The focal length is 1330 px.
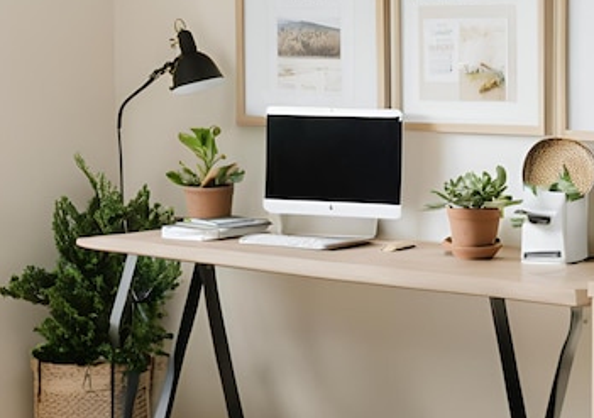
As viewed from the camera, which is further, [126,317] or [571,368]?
[126,317]

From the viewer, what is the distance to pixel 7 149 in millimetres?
3792

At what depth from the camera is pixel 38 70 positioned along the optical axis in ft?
12.7

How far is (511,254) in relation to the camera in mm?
3160

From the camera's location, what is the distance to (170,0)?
396 cm

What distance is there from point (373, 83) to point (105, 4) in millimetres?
1019

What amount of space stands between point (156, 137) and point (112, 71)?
0.87ft

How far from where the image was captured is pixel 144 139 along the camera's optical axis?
409 centimetres

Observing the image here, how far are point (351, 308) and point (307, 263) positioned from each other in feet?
2.14

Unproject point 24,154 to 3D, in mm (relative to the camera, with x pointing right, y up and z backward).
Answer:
(-784, 156, -3844)

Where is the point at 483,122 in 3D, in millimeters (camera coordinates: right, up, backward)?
(467, 217, -3313)

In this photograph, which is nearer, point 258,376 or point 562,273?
point 562,273

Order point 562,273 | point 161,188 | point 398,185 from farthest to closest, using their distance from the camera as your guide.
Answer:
point 161,188 > point 398,185 > point 562,273

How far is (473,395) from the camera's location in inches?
135

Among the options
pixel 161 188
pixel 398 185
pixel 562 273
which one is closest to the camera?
pixel 562 273

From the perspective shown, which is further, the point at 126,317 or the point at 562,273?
the point at 126,317

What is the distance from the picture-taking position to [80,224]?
378 cm

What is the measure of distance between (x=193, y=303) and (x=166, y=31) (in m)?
0.89

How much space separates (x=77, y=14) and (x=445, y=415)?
1.62 metres

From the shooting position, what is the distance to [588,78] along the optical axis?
3.13m

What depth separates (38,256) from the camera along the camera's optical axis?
3.92m

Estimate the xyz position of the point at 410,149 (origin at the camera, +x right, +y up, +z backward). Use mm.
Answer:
(297, 155, -3467)

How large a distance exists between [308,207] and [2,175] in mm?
907
